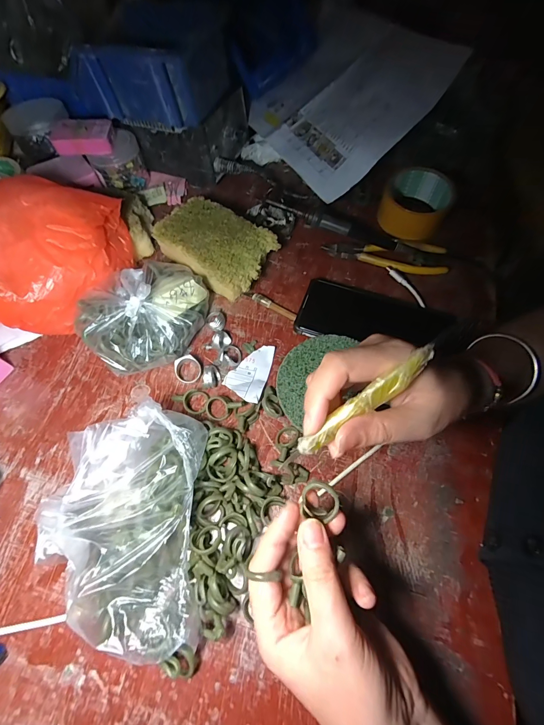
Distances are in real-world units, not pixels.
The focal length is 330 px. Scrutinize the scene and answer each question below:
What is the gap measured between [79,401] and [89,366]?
41 mm

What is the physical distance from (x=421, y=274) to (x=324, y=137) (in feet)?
0.752

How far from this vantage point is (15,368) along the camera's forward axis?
357 mm

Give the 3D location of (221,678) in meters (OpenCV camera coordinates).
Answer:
(-0.037, 0.231, 0.241)

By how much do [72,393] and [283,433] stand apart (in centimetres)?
22.5

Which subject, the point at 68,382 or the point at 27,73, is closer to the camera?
the point at 68,382

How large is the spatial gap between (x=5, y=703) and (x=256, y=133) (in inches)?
26.53

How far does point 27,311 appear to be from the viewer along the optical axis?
0.319m

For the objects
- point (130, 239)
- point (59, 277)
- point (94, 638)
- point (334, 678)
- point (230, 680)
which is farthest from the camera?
point (130, 239)

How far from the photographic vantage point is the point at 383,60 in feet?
1.505

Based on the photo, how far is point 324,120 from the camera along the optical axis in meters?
0.452

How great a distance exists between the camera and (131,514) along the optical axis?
242 mm

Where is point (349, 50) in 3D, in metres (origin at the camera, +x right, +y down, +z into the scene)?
(0.111, -0.446, 0.471)

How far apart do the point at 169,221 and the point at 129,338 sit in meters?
0.171

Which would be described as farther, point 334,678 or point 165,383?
point 165,383

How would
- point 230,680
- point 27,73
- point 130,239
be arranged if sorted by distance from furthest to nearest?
1. point 27,73
2. point 130,239
3. point 230,680

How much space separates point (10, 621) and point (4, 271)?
0.960 feet

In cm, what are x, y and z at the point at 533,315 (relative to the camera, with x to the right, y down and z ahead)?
(26.0, -4.7, 32.7)

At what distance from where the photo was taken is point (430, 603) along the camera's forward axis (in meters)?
0.260

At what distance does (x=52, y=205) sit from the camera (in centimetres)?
32.8

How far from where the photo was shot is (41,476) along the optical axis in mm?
307

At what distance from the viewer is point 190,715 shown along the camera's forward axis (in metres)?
0.232

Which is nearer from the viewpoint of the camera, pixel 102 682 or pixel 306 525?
pixel 306 525
